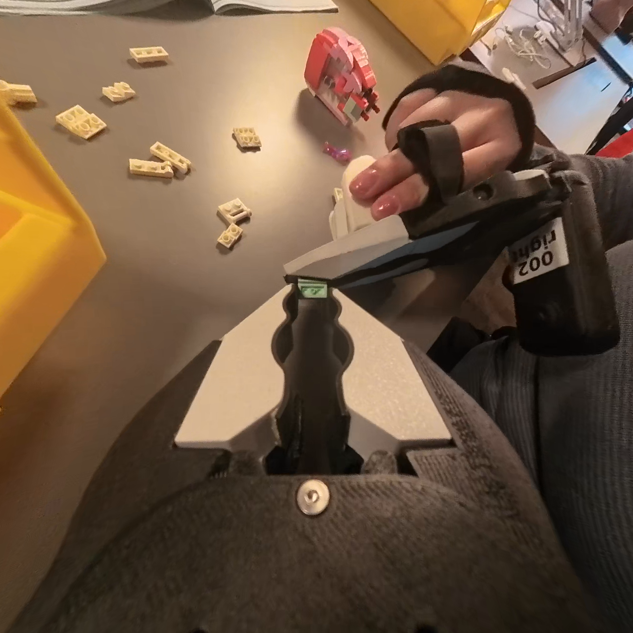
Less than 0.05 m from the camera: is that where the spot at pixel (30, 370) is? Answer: No
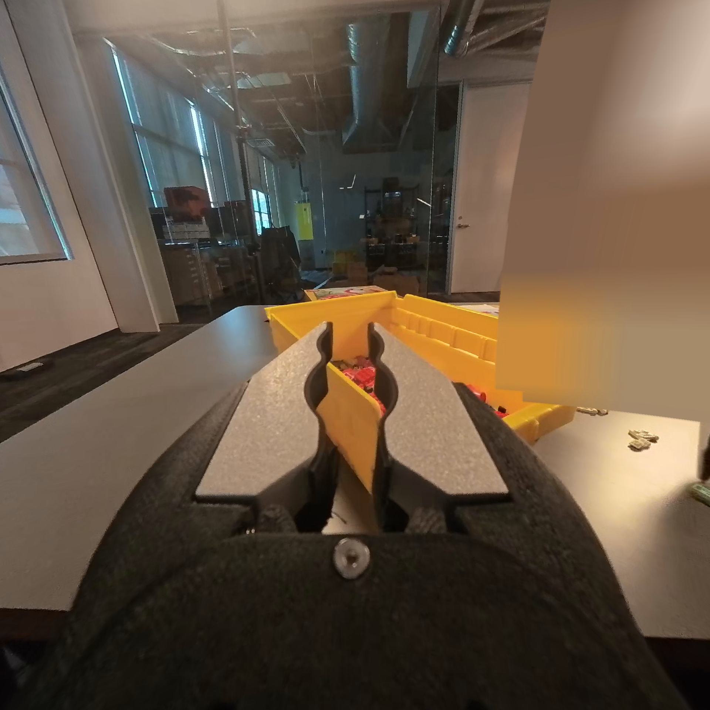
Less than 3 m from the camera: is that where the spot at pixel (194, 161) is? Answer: No
